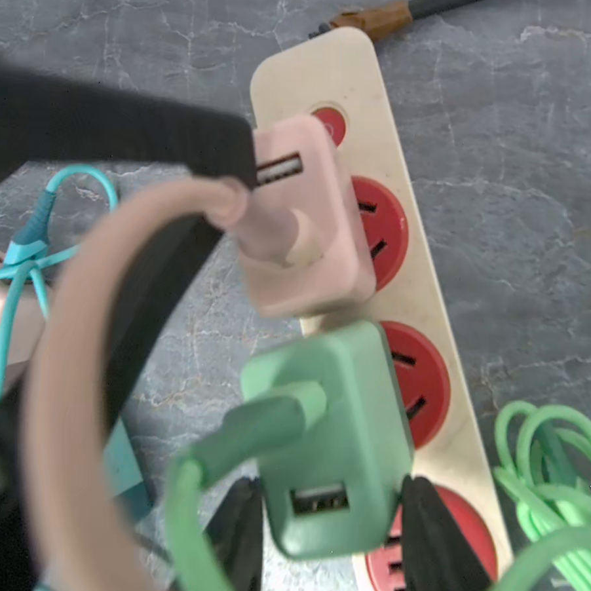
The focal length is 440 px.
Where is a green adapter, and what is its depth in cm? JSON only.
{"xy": [332, 480], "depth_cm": 8.6}
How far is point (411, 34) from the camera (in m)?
0.175
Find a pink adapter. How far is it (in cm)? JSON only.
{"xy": [324, 278], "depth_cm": 9.3}
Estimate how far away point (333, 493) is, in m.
0.087
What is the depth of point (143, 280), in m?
0.073
